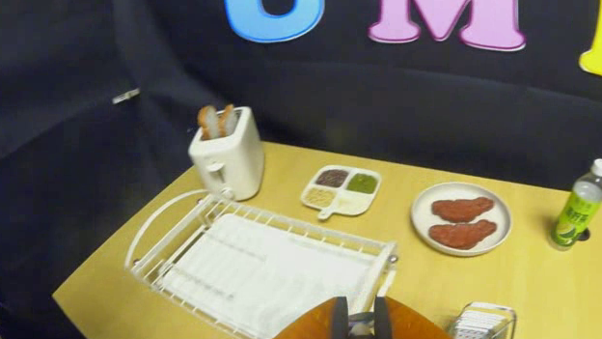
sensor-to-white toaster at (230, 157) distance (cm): 61.5
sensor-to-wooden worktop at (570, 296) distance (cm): 33.7
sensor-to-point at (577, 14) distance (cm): 38.6
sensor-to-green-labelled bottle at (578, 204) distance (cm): 36.0
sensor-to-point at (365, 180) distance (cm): 68.0
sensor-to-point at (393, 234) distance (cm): 55.2
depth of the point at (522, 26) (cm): 47.2
